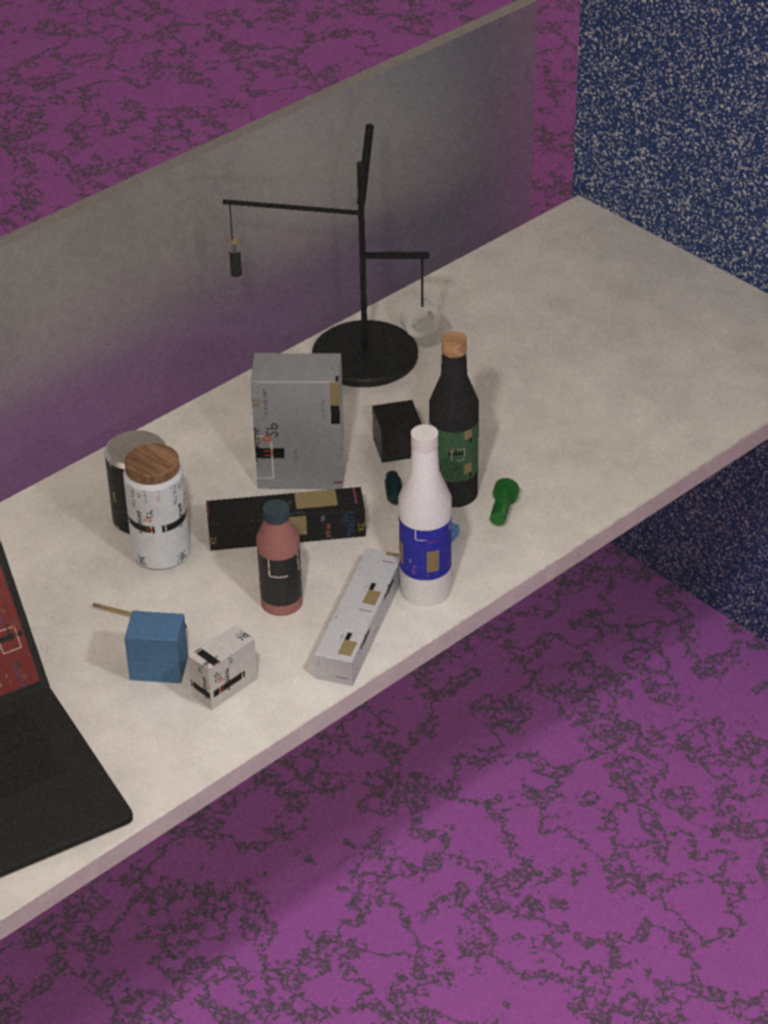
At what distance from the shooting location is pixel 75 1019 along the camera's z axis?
2.90 metres

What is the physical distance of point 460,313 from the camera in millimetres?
3055

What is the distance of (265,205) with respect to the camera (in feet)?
9.07

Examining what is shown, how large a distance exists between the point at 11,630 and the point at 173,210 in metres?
0.68

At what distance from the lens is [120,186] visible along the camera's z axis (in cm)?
282.2

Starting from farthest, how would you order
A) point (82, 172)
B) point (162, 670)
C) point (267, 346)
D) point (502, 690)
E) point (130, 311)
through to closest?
point (82, 172)
point (502, 690)
point (267, 346)
point (130, 311)
point (162, 670)

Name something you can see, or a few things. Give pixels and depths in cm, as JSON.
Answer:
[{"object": "plug", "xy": [393, 486], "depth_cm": 273.4}, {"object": "box", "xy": [306, 515], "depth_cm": 266.2}]

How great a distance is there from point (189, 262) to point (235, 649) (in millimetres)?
700

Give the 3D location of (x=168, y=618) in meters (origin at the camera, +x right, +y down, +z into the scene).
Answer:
(-0.240, 0.118, 2.490)

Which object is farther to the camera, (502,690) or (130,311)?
(502,690)

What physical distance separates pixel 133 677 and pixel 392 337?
2.309 ft

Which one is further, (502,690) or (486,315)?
(502,690)

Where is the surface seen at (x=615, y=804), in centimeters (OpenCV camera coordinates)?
(32.8, 41.4, 317.2)

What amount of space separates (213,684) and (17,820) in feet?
0.86

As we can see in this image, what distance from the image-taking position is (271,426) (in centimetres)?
270.6

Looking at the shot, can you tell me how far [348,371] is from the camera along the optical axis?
2.93 meters

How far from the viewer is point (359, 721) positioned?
3.31m

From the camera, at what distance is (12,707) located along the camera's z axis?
246.2cm
